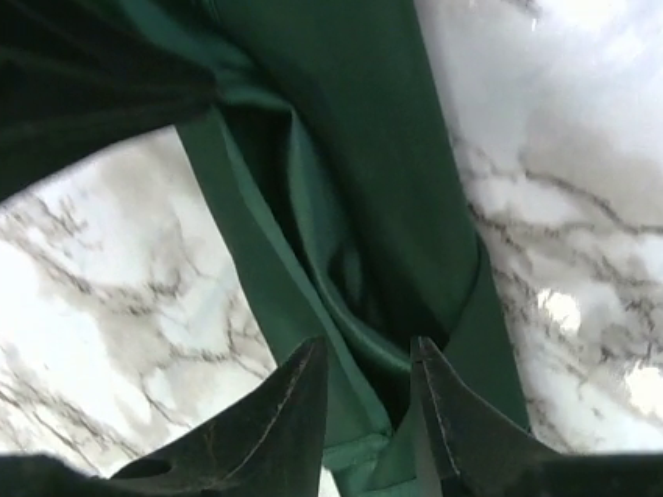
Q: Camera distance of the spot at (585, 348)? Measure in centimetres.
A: 18.9 cm
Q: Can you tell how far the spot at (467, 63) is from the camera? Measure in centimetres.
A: 18.3 cm
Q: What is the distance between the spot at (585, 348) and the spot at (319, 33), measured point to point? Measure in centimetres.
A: 13.1 cm
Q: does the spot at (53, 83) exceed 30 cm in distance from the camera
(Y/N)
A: N
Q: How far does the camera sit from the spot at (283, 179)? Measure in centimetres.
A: 19.7 cm
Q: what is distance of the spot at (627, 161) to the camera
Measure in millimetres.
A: 169 mm
